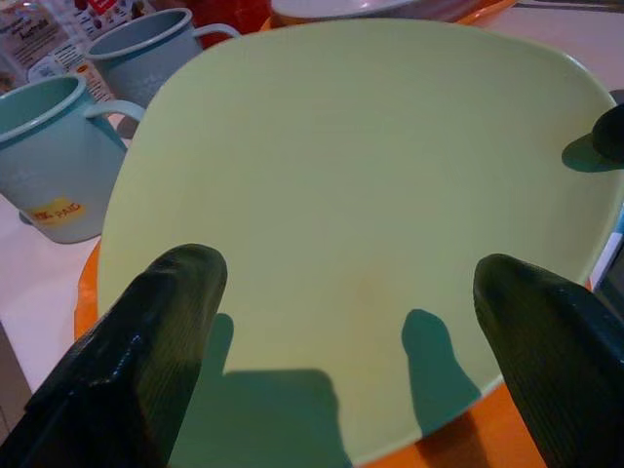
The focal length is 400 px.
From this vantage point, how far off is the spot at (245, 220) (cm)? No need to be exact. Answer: Roughly 17 cm.
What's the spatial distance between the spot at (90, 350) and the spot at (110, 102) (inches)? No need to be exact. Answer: Roughly 9 in.
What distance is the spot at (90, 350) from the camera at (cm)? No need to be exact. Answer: Roughly 6 cm.
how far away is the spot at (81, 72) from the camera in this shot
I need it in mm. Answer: Roughly 374 mm.
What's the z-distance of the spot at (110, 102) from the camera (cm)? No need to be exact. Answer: Roughly 24 cm.
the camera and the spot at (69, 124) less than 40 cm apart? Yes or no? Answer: Yes.
